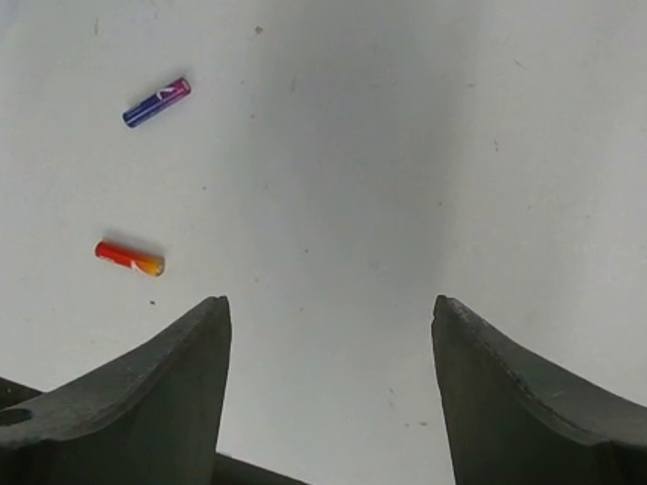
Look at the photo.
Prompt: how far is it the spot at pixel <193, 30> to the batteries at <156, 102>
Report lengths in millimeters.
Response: 47 millimeters

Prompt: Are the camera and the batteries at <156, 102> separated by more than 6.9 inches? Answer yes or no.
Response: yes

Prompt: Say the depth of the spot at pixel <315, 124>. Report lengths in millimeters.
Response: 323 millimeters

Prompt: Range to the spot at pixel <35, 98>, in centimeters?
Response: 37.1 centimeters

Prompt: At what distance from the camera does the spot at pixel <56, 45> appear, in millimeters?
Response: 364 millimeters

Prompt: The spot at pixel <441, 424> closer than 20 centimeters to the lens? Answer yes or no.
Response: no

